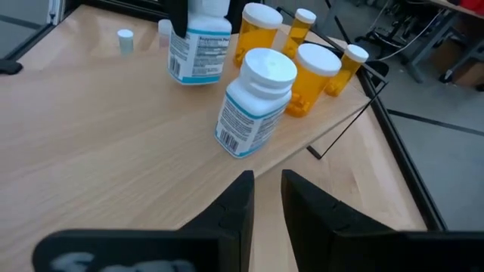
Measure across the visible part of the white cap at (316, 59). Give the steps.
Actual size ≈ 4.3 cm
Edges: (297, 49), (338, 70)
Size in pixels = sqrt((338 - 297)^2 + (70 - 49)^2) = 46 px
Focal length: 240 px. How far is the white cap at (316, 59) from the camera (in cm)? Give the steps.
Distance = focal length * actual size / size in pixels = 240 * 4.3 / 46 = 22.4 cm
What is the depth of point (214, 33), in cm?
21.4
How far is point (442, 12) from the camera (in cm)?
256.2
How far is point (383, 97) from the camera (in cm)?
232.4
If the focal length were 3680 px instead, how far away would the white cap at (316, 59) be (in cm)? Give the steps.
Distance = focal length * actual size / size in pixels = 3680 * 4.3 / 46 = 344.0 cm
